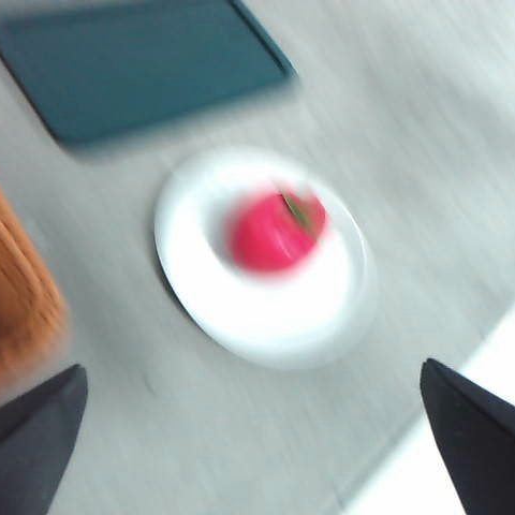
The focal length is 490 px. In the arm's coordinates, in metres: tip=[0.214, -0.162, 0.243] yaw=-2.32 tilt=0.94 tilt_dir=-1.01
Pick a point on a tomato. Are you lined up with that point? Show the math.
Tomato: at (275, 230)
Spot straight below the gripper: (139, 481)
Offset right in the image ~ 0.070 m
Offset up in the image ~ 0.162 m
Image right, in the arm's axes = (cos(yaw), sin(yaw)) = (cos(-2.32), sin(-2.32)) = (-0.681, -0.732)
Image up, in the arm's axes = (-sin(yaw), cos(yaw)) = (0.732, -0.681)
Move = offset right * image right + offset up * image up = 0.070 * (-0.681, -0.732) + 0.162 * (0.732, -0.681) = (0.071, -0.162) m
Target = tip + move = (0.214, -0.162) + (0.071, -0.162) = (0.285, -0.324) m
Length of the move = sqrt(0.071**2 + (-0.162)**2) = 0.177 m
Lined up (within 0.02 m)? 0.177 >= 0.02, so no
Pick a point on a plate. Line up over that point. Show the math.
Plate: at (298, 317)
Spot straight below the gripper: (139, 481)
Offset right in the image ~ 0.113 m
Offset up in the image ~ 0.125 m
Image right, in the arm's axes = (cos(yaw), sin(yaw)) = (cos(-2.32), sin(-2.32)) = (-0.681, -0.732)
Image up, in the arm's axes = (-sin(yaw), cos(yaw)) = (0.732, -0.681)
Move = offset right * image right + offset up * image up = 0.113 * (-0.681, -0.732) + 0.125 * (0.732, -0.681) = (0.015, -0.168) m
Target = tip + move = (0.214, -0.162) + (0.015, -0.168) = (0.229, -0.330) m
Length of the move = sqrt(0.015**2 + (-0.168)**2) = 0.169 m
Lined up before moving (within 0.02 m)? 0.169 >= 0.02, so no
